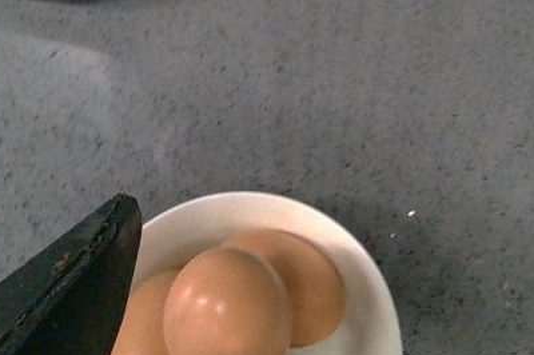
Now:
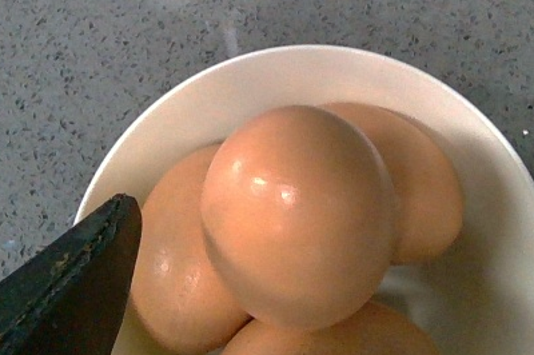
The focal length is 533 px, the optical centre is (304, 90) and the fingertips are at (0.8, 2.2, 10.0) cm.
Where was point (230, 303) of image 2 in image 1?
out of view
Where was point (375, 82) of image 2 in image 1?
[281, 215]
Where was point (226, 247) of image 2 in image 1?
[180, 348]
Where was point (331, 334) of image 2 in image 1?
out of view
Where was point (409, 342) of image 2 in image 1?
out of view
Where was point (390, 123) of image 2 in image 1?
[291, 246]
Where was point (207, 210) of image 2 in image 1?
[166, 324]
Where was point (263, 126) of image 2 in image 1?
[202, 267]
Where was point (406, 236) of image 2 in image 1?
[301, 329]
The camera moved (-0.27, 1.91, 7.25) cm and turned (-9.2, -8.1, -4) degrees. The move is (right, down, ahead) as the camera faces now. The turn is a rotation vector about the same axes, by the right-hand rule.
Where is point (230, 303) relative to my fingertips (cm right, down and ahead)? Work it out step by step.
In image 1: out of view, so can't triangulate
Depth ≈ 13.3 cm
Right of the camera = (x - centre x) × depth / focal length = (230 - 304) × 13.3 / 533 = -1.8 cm
Down from the camera = (y - centre y) × depth / focal length = (303 - 90) × 13.3 / 533 = 5.3 cm
From the fingertips = (right, down, depth) - fingertips = (-1.8, 5.3, 13.3) - (0.8, 2.2, 10.0) = (-2.6, 3.1, 3.3) cm
If I closed now, would that point be between the fingertips? no
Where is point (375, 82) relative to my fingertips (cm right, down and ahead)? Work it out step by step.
In image 1: (281, 215)
Lens distortion: small
Corrected for the turn = (281, 215) rotated by (9.2, 8.1, 4) degrees = (351, 128)
Parallax in y = 128 - 82 = 46 px
Pixels from centre = 128 - 90 = 38 px
Depth = (focal length × move down - pixels from centre × move ahead) / parallax = (533 × 1.91 - 38 × 7.25) / 46 = (1018.03 - 275.5) / 46 = 742.53 / 46 = 16.1 cm
Right of the camera = (x - centre x) × depth / focal length = (375 - 304) × 16.1 / 533 = 2.1 cm
Down from the camera = (y - centre y) × depth / focal length = (82 - 90) × 16.1 / 533 = -0.2 cm
From the fingertips = (right, down, depth) - fingertips = (2.1, -0.2, 16.1) - (0.8, 2.2, 10.0) = (1.3, -2.4, 6.1) cm
If I closed now, would that point be between the fingertips? no
